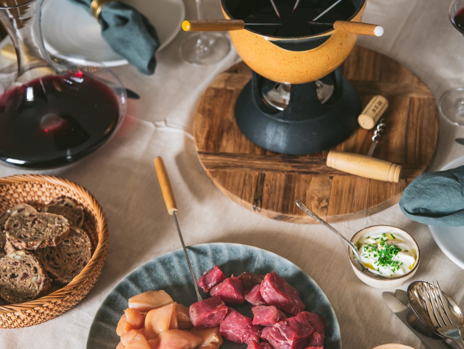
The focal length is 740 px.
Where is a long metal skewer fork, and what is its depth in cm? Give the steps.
Position in the image: (172, 209)
Endpoints: (157, 158), (200, 300)
Size in the image = √((200 − 157)² + (300 − 158)²) = 148 px
Actual size ≈ 19.6 cm
Distance = focal length × actual size / size in the image = 740 × 19.6 / 148 = 98.0 cm
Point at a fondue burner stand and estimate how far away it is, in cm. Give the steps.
Position in the image: (298, 114)
Endpoints: (235, 116), (360, 111)
Size in the image = √((360 − 235)² + (116 − 111)²) = 125 px
Actual size ≈ 17.3 cm
Distance = focal length × actual size / size in the image = 740 × 17.3 / 125 = 102.4 cm
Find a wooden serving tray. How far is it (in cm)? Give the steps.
Position in the image: (310, 171)
Endpoints: (202, 165), (436, 128)
Size in the image = √((436 − 202)² + (165 − 128)²) = 237 px
Actual size ≈ 32.9 cm
Distance = focal length × actual size / size in the image = 740 × 32.9 / 237 = 102.7 cm
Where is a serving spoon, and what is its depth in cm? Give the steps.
Position in the image: (337, 231)
Endpoints: (297, 198), (371, 273)
Size in the image = √((371 − 297)² + (273 − 198)²) = 105 px
Actual size ≈ 13.1 cm
Distance = focal length × actual size / size in the image = 740 × 13.1 / 105 = 92.3 cm
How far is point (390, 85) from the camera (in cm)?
109.7
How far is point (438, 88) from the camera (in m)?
1.11
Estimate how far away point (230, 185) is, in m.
1.00
